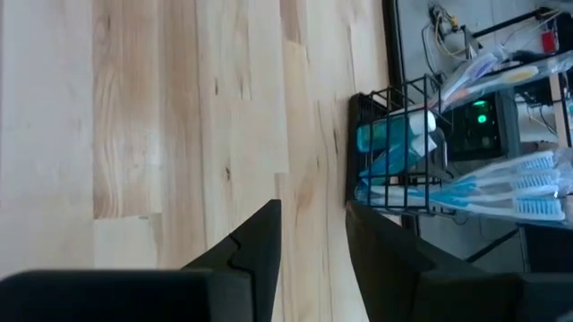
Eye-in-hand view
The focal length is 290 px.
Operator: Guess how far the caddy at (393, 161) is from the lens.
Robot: 13.2 inches
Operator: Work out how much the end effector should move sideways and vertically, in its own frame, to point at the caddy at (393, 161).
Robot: 4.4 inches to the right, then 2.4 inches down
